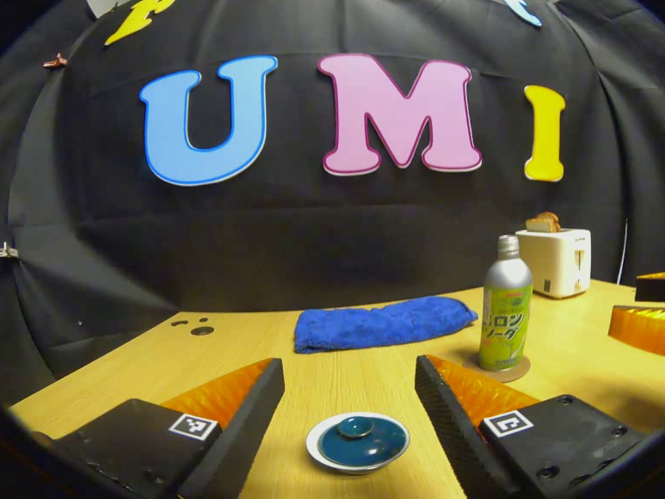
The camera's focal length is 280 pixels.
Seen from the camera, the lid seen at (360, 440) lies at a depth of 0.161m.
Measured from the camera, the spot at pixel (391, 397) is 0.286m away.
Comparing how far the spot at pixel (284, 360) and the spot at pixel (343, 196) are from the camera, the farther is the spot at pixel (343, 196).
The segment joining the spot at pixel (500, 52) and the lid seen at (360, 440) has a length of 0.956m.
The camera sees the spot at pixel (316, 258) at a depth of 0.610m.
